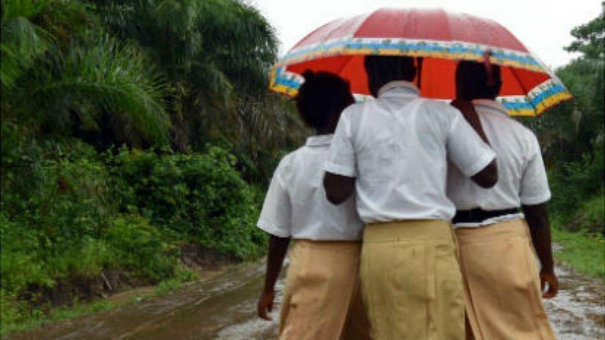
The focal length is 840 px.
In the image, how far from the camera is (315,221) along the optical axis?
3287 millimetres

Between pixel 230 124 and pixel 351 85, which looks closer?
pixel 351 85

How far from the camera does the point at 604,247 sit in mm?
17922

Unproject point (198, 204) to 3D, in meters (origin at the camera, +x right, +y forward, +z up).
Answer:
(-1.73, 13.96, -0.58)

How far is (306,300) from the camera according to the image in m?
3.26

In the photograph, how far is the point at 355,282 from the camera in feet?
10.7

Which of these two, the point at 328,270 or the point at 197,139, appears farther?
the point at 197,139

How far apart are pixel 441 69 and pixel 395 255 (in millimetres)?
1589

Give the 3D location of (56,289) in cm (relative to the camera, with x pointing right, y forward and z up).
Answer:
(-256, 871, -124)

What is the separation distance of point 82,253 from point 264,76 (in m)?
9.61

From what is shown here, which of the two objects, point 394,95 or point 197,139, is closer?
point 394,95

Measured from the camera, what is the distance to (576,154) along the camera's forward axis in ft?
91.0

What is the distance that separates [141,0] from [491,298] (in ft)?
35.5

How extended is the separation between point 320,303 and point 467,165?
30.6 inches

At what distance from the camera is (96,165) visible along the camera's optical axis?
10.5m

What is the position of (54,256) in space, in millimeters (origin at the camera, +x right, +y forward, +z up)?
(-2707, 9180, -942)

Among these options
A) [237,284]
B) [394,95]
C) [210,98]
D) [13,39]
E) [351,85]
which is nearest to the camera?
[394,95]

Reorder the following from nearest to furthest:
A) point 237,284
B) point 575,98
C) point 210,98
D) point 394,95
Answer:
point 394,95, point 237,284, point 210,98, point 575,98

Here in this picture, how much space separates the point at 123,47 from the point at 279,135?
910 cm

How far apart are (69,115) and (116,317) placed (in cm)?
211

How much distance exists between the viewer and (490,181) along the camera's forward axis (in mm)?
3055

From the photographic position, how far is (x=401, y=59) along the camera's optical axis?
3275 millimetres

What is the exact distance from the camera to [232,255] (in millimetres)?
13969
